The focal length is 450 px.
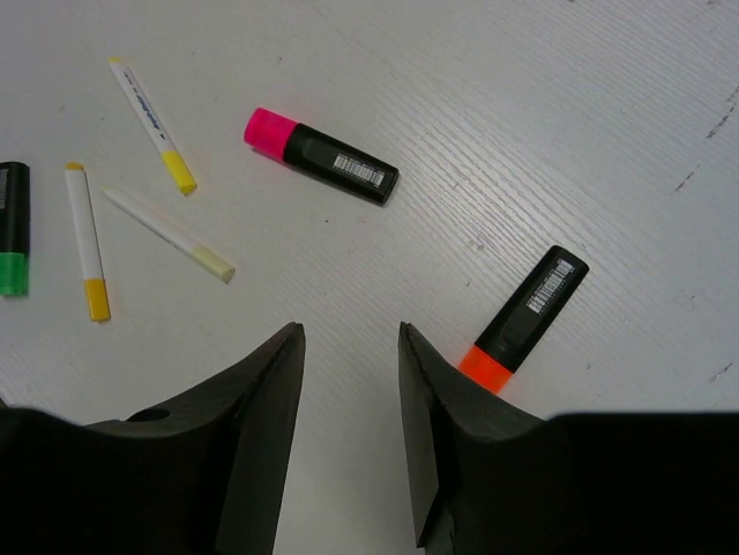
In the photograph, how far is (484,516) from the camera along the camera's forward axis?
56 millimetres

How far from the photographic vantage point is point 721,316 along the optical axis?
24.0cm

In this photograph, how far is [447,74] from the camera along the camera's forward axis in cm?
28.2

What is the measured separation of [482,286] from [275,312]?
0.135 m

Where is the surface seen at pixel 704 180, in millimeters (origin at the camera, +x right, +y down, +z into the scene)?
(183, -56, 244)

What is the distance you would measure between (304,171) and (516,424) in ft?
0.847

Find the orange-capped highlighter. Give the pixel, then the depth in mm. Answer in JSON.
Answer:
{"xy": [525, 318], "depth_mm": 252}

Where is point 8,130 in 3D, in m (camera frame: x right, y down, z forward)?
(-0.297, -0.127, 0.367)

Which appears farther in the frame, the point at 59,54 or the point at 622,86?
the point at 59,54

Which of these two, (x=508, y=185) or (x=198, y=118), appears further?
(x=198, y=118)

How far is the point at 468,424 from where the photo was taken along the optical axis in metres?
0.071

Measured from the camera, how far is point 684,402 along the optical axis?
9.52 inches

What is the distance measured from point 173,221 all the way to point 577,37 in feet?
0.948

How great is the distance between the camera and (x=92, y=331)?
33.8 cm

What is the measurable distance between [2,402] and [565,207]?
1.442ft

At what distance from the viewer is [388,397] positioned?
0.281 m

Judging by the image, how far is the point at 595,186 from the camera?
0.258 metres

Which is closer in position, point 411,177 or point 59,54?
point 411,177
